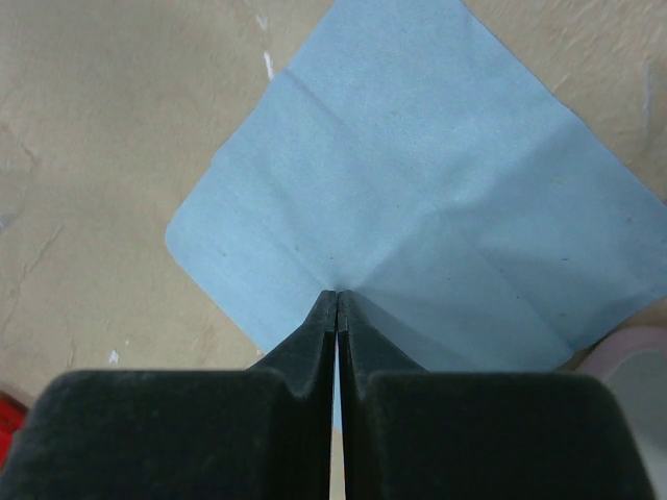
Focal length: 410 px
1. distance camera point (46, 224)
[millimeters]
184 mm.
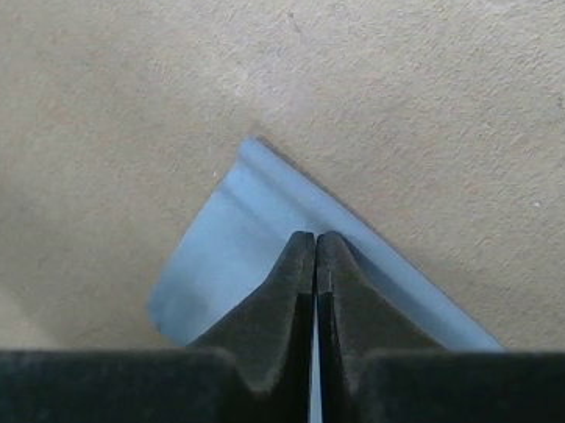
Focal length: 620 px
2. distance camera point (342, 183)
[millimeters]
148 mm.
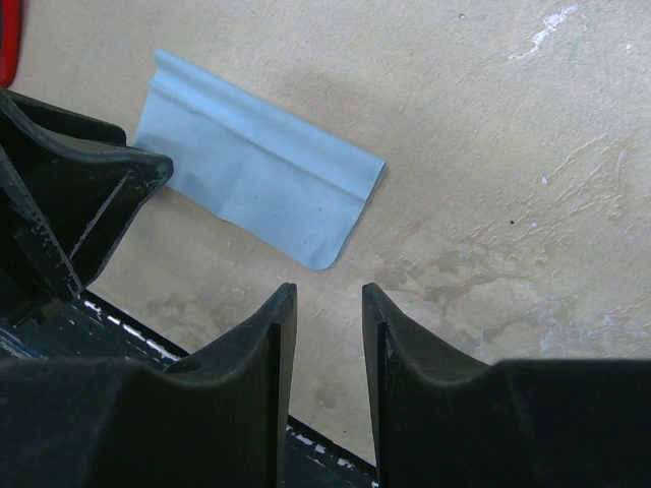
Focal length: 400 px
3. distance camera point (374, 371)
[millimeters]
105 mm.
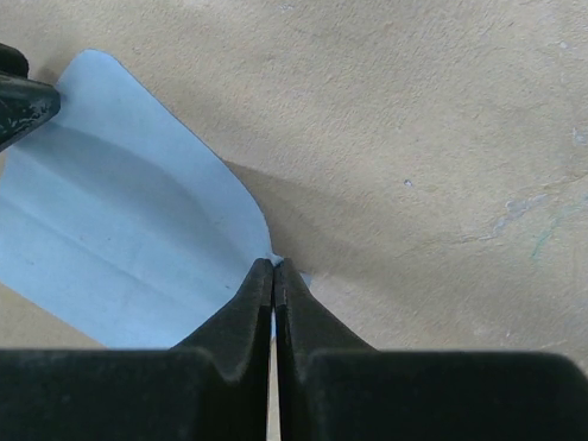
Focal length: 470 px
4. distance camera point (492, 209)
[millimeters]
160 mm.
